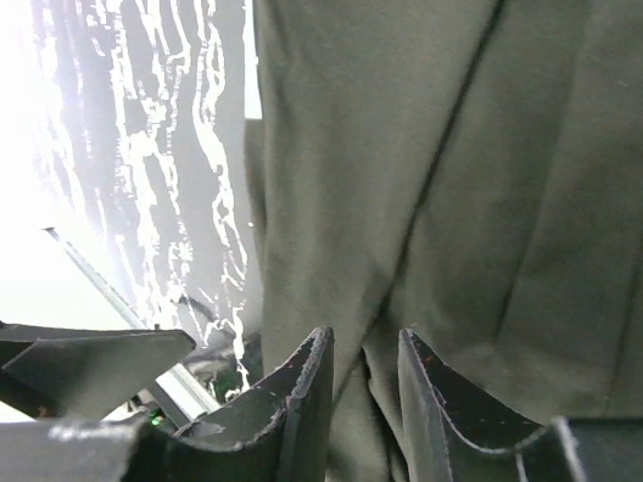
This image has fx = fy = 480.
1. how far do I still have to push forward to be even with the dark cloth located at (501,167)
approximately 1.1 inches
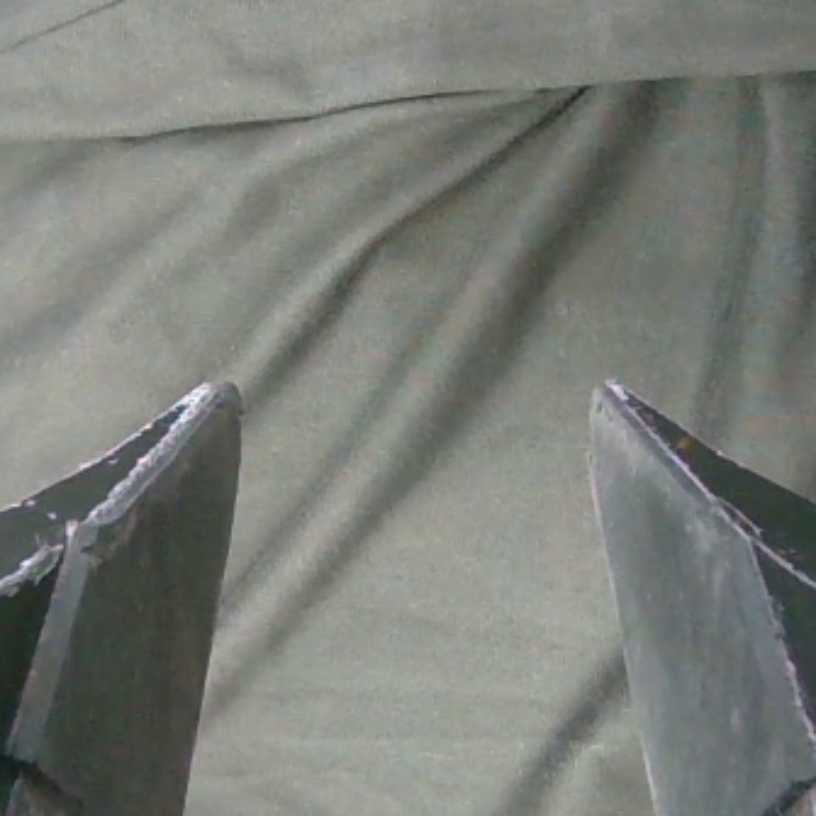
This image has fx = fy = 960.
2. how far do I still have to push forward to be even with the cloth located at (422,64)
approximately 3.5 inches
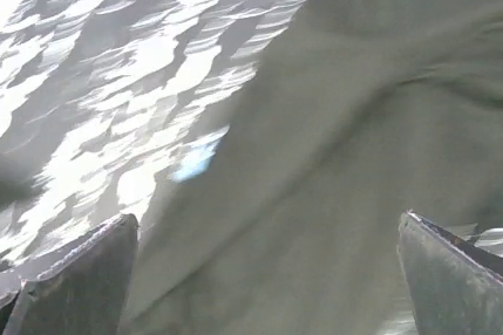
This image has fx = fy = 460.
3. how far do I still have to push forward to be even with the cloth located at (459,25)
approximately 10.1 inches
